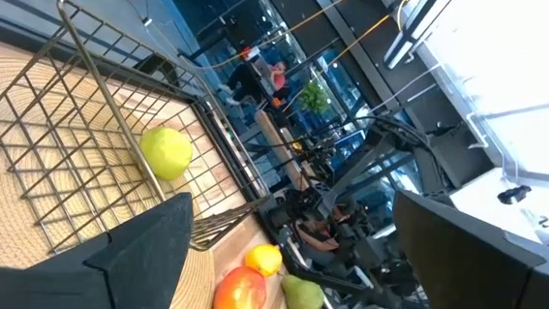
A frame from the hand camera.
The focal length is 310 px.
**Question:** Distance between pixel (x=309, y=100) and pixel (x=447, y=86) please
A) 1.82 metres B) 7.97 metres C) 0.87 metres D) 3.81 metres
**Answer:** A

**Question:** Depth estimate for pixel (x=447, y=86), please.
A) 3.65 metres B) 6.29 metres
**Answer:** A

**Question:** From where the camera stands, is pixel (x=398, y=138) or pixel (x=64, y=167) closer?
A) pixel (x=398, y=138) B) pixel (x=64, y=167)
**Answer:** B

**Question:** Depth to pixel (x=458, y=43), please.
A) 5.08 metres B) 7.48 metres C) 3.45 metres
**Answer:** C

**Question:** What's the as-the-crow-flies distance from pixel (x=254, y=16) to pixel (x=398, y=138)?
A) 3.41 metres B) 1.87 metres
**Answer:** A

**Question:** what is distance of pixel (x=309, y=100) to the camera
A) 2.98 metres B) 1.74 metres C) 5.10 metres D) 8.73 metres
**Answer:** A

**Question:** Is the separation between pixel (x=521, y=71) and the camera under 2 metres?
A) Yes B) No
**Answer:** B

